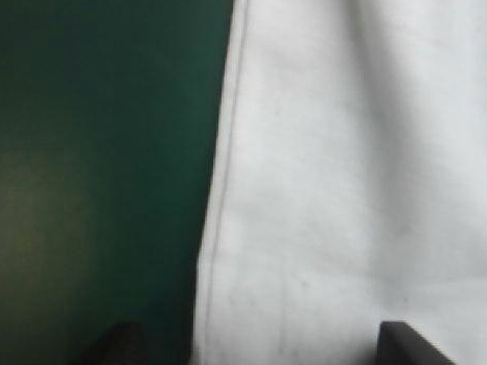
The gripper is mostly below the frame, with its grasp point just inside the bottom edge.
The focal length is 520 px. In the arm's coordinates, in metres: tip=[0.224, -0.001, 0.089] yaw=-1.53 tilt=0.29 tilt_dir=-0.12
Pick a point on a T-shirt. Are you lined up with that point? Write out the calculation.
T-shirt: at (369, 206)
Going straight down, the gripper lands at: (265, 349)
Gap right in the image ≈ 0.028 m
Gap up in the image ≈ 0.034 m
Image right, in the arm's axes = (cos(yaw), sin(yaw)) = (cos(-1.53), sin(-1.53)) = (0.041, -0.999)
Image up, in the arm's axes = (-sin(yaw), cos(yaw)) = (0.999, 0.041)
Move = gap right × image right + gap up × image up = 0.028 × (0.041, -0.999) + 0.034 × (0.999, 0.041) = (0.035, -0.027) m
Target = tip + move = (0.224, -0.001) + (0.035, -0.027) = (0.259, -0.028) m
Distance to move = √(0.035² + (-0.027)²) = 0.044 m
Lined up (within 0.02 m)? 0.044 ≥ 0.02, so no
